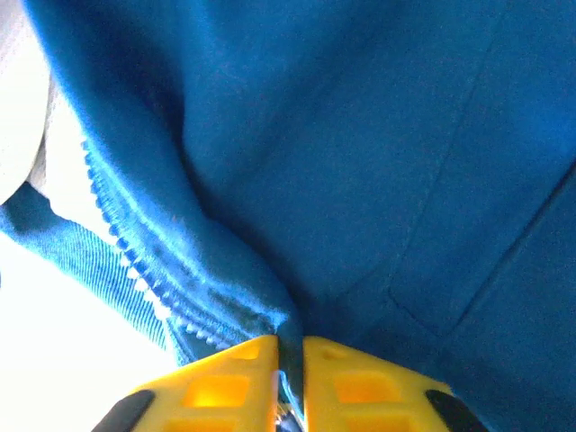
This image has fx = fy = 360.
line length the surface at (490, 156) to the surface at (337, 94) = 3.7cm.
3D distance between the surface at (512, 153) and the surface at (160, 63) = 9.2cm.
the surface at (160, 63) z-depth = 9.8cm.
the surface at (414, 265) range from camera = 8.9cm.
the surface at (214, 173) distance from the surface at (513, 328) = 8.5cm.
the surface at (490, 156) camera range = 7.8cm.
camera depth of the surface at (513, 328) = 8.6cm.
the surface at (214, 173) depth estimate = 9.5cm.
